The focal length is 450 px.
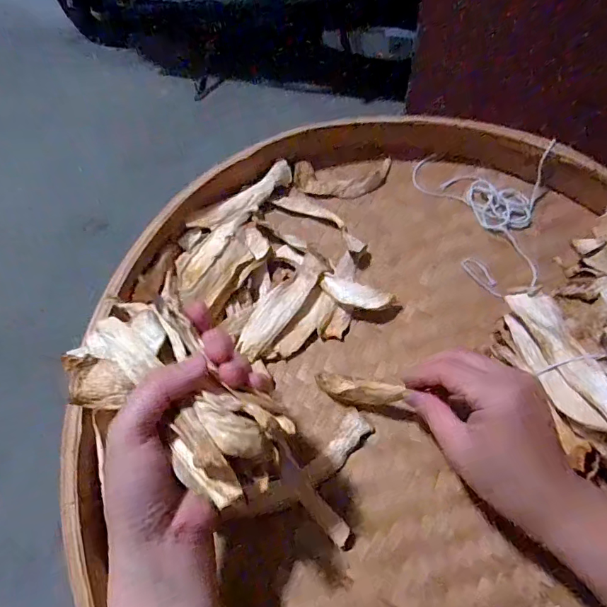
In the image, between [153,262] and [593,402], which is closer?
[593,402]

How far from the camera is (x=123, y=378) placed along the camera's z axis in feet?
0.82

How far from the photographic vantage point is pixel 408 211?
462mm

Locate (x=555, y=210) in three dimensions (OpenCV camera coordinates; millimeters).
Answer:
(254, -94, 449)

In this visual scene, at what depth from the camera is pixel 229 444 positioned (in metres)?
0.24

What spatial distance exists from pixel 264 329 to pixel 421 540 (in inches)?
8.04

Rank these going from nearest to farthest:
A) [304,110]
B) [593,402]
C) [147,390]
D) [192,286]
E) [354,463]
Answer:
1. [147,390]
2. [593,402]
3. [354,463]
4. [192,286]
5. [304,110]

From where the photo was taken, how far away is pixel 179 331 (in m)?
0.26

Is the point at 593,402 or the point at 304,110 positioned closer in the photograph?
the point at 593,402

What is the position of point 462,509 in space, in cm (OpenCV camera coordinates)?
(12.0, 15.5, 33.6)

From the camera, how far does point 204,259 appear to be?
0.40m

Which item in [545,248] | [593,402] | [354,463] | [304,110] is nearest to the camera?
[593,402]

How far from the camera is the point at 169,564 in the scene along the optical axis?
23.3cm

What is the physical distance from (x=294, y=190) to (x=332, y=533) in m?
0.32

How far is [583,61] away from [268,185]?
444mm

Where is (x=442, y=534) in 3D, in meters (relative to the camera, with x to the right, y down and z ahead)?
(0.104, 0.172, 0.332)

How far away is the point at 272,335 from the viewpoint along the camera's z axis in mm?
390

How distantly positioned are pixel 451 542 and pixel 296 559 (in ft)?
0.38

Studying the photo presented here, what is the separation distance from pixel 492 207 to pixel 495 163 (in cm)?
5.4

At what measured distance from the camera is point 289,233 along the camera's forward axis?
0.45 meters

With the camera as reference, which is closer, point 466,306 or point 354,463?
point 354,463

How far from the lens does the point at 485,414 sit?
26.8cm

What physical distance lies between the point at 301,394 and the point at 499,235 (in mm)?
250
